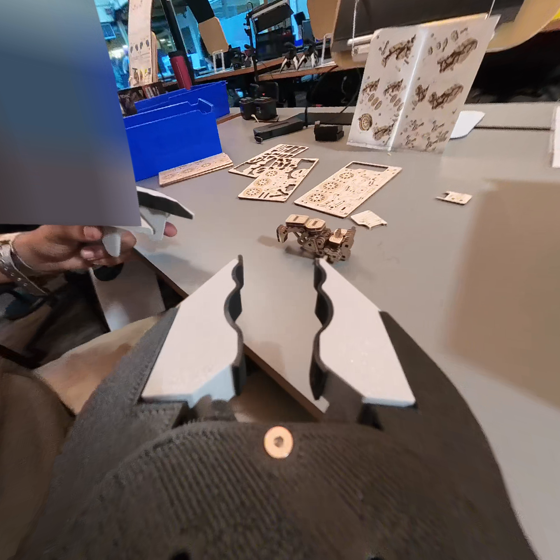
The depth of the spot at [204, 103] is sixty-two centimetres.
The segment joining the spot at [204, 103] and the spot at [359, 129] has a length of forty-three centimetres.
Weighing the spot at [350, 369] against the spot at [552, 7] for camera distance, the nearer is the spot at [350, 369].
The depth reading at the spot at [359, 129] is forty-five centimetres.
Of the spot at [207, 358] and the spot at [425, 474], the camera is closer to the spot at [425, 474].
